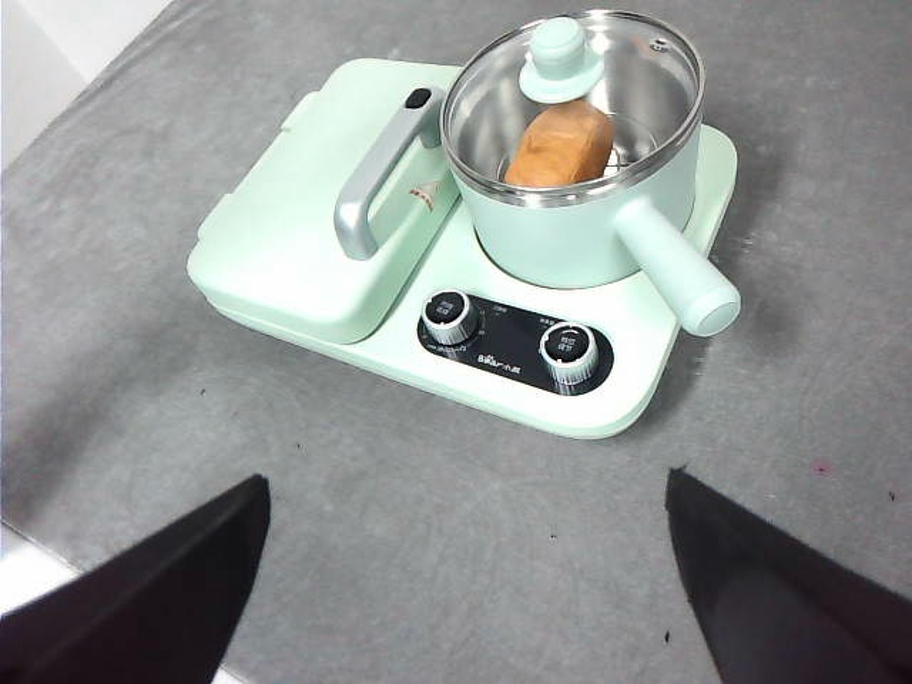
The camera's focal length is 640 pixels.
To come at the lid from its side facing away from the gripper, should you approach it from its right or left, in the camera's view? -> Right
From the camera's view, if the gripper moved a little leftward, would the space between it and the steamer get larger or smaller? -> Larger
